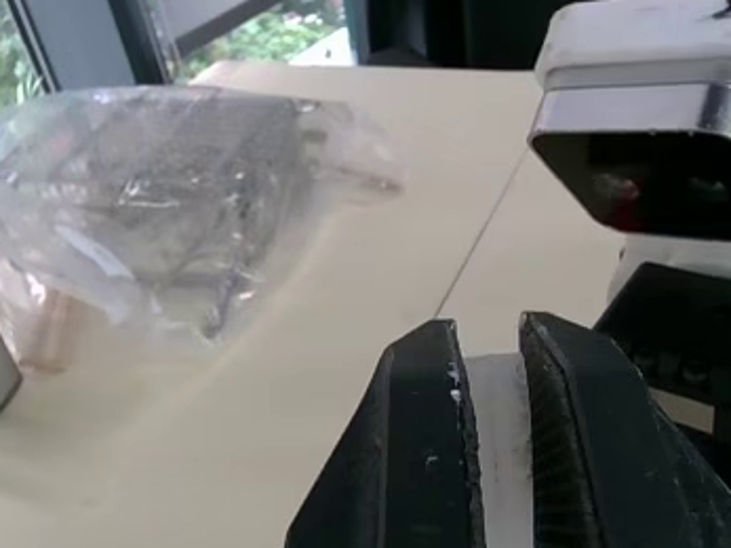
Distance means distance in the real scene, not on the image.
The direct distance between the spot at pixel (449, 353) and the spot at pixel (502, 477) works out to 14 millimetres.
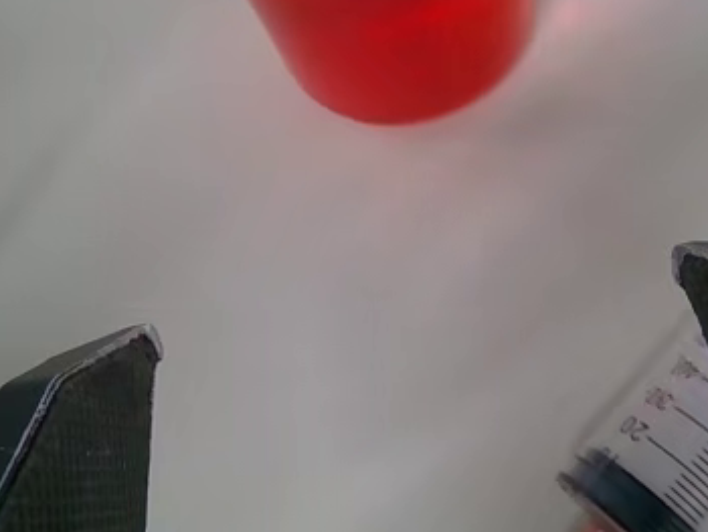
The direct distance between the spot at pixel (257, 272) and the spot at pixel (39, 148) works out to 91 millimetres.
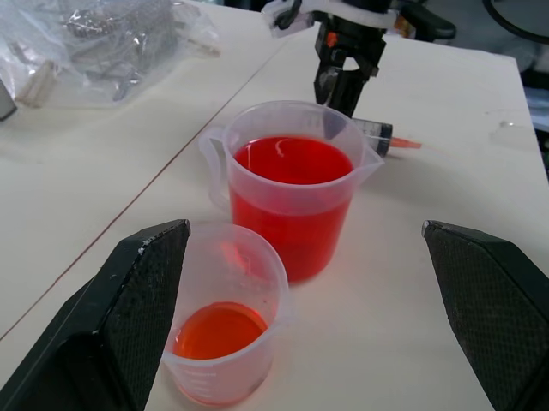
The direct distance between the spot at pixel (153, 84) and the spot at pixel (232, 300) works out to 317 millimetres.
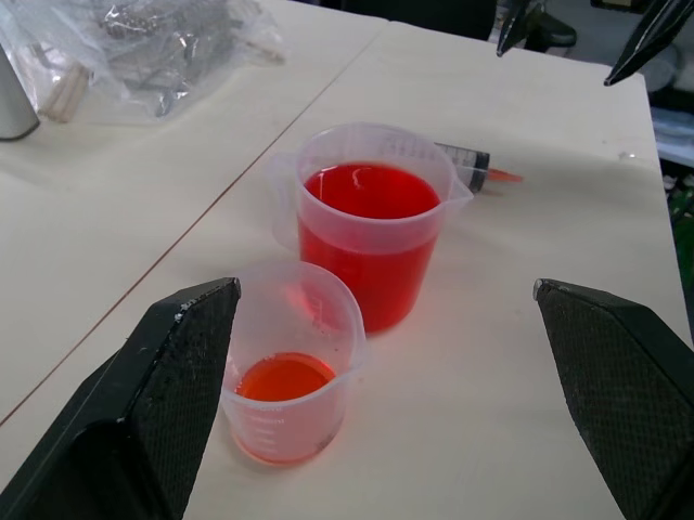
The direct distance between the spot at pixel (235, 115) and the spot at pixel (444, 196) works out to 265 millimetres.
